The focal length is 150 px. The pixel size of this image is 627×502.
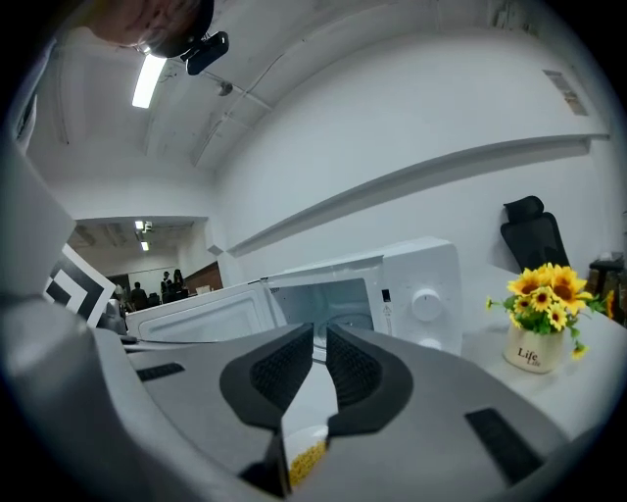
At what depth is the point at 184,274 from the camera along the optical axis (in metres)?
4.76

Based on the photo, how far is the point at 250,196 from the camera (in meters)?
1.83

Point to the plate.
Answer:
(306, 435)

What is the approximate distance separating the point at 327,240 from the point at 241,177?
163.7 cm

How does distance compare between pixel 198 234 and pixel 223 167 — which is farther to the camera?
pixel 198 234

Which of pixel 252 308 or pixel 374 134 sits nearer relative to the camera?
pixel 252 308

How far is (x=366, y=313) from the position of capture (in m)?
0.49

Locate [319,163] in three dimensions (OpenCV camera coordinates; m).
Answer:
(0.032, -0.796, 1.236)

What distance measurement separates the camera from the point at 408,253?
7.05 inches

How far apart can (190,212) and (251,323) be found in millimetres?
2695

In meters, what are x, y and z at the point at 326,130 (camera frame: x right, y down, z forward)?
(0.097, -1.117, 1.160)

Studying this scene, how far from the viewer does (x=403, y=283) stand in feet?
0.61

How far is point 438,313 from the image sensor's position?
152mm

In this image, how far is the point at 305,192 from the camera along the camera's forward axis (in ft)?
4.44

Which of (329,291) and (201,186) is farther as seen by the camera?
(201,186)

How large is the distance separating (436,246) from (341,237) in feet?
3.97

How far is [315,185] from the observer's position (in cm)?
128.4

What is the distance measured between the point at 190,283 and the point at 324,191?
5987 mm
